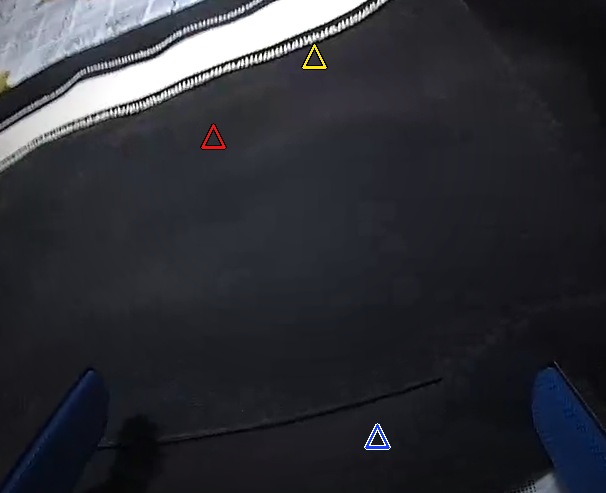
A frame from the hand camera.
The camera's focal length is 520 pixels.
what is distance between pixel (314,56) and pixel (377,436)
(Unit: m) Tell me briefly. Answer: It's about 0.147 m.
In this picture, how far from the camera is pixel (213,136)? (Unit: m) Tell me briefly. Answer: About 0.187 m from the camera.
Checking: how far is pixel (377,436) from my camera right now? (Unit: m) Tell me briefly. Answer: Looks like 0.105 m.
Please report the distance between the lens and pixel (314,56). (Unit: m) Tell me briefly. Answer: I'd estimate 0.195 m.
